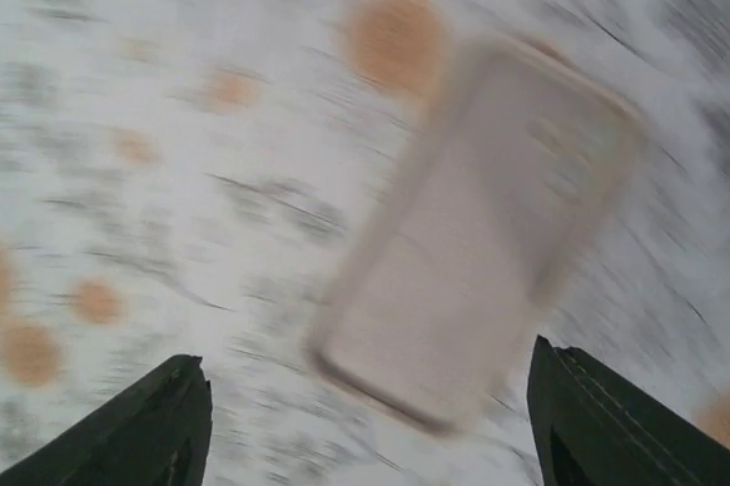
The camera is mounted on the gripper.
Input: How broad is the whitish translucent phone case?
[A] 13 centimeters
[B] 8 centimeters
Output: [B]
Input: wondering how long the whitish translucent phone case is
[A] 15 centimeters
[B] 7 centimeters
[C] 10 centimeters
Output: [A]
